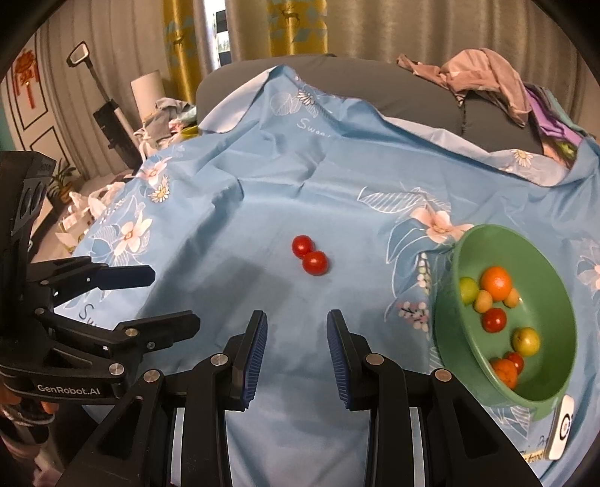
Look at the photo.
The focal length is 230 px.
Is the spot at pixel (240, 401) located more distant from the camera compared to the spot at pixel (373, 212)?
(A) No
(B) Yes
A
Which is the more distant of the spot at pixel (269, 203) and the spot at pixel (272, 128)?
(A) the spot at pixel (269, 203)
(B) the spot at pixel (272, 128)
B
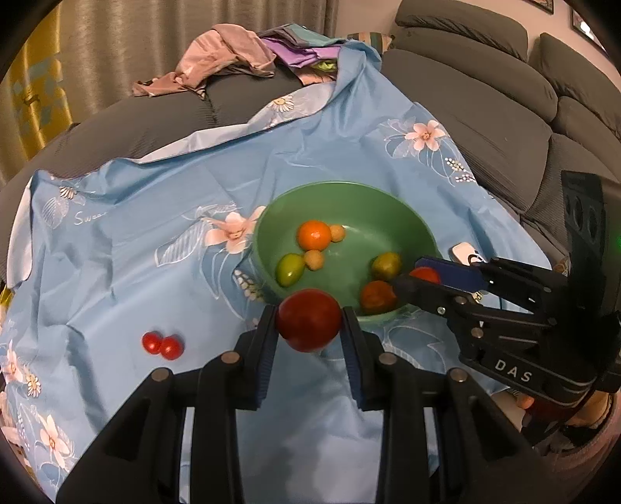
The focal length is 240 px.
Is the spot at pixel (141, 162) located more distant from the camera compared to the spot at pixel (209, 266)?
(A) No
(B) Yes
B
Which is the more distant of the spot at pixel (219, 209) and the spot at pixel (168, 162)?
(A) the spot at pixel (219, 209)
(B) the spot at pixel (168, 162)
B
